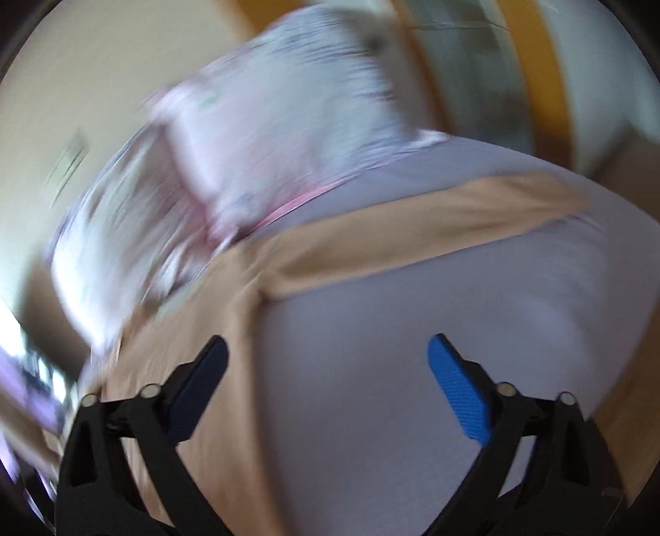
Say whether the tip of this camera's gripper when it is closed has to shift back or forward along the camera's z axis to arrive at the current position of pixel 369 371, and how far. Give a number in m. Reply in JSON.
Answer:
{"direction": "forward", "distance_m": 0.042}

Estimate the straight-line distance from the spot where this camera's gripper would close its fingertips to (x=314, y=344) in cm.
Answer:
8.9

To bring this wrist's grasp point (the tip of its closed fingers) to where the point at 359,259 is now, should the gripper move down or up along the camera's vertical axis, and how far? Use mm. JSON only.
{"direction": "up", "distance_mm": 46}

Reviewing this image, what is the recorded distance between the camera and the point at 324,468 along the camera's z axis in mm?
128

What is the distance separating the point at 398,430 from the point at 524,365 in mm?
91

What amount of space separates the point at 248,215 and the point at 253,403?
32.4 cm

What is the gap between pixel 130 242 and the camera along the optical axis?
1.257 feet

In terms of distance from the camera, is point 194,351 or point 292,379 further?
point 194,351

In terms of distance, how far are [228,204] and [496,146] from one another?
0.478m

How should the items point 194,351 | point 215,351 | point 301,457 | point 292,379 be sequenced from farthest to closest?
1. point 194,351
2. point 292,379
3. point 301,457
4. point 215,351

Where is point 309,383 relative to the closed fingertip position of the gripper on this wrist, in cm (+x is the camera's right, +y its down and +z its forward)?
(-1.5, 5.4, 5.6)

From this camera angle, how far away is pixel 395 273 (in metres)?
0.231

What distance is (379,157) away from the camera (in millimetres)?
406

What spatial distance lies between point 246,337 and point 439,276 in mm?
197

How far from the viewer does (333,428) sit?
149mm

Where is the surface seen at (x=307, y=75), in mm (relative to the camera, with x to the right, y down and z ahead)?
(-31, -300, 309)

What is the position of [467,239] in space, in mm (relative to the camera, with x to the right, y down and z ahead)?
(134, -28, 215)

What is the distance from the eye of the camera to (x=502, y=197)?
22.4cm

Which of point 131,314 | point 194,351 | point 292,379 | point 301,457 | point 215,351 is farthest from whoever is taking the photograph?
point 131,314

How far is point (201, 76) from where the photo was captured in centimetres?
30.3

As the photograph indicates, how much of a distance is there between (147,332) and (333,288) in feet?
1.221

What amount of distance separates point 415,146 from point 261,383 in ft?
1.437

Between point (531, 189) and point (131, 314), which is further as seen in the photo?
point (131, 314)

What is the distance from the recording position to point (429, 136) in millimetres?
405

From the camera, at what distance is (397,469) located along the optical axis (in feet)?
0.358

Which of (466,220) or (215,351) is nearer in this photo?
(215,351)

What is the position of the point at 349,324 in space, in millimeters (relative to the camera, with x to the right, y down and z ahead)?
(19, 48, 213)
